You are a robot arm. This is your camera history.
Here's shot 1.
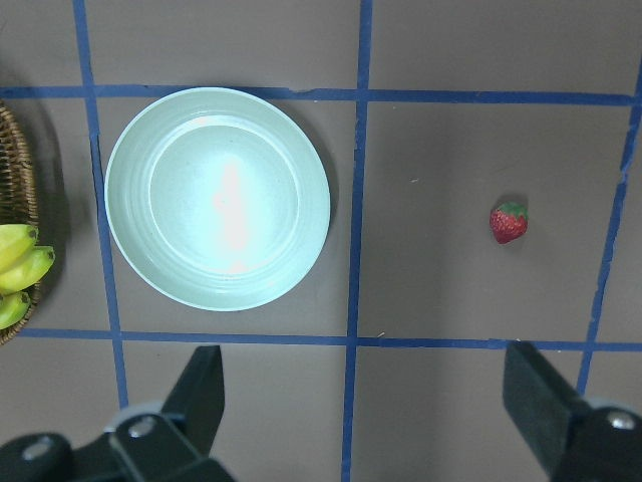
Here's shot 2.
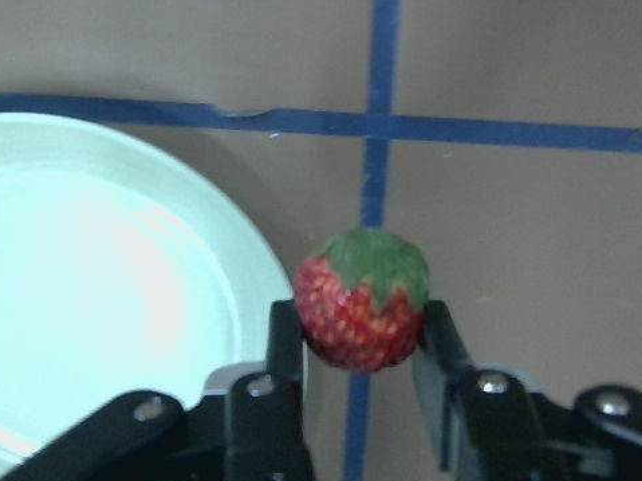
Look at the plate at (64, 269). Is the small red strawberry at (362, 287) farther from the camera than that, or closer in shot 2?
Closer.

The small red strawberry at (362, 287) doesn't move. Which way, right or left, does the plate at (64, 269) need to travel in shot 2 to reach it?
Right.

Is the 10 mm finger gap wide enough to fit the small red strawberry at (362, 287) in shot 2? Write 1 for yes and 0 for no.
0

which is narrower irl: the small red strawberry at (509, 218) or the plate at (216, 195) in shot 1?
The small red strawberry.

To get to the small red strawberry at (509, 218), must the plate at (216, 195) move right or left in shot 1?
Right.

